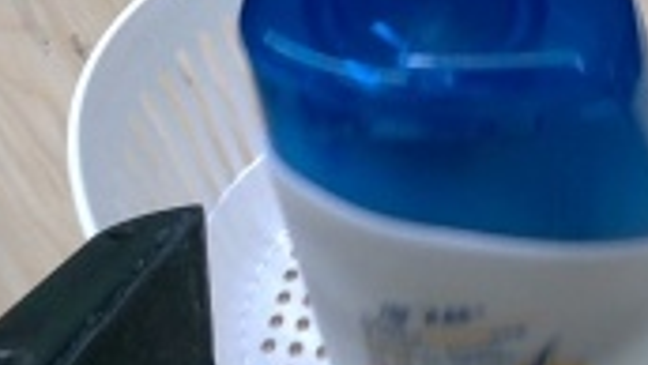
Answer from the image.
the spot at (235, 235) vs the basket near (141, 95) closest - The basket near (141, 95).
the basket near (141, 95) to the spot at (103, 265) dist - 12.9 centimetres.
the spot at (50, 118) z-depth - 33.3 centimetres.
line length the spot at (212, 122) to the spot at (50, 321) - 16.7 centimetres.
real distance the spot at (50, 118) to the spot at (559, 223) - 26.4 centimetres.
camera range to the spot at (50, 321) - 7.3 centimetres.
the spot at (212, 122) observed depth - 23.7 centimetres.
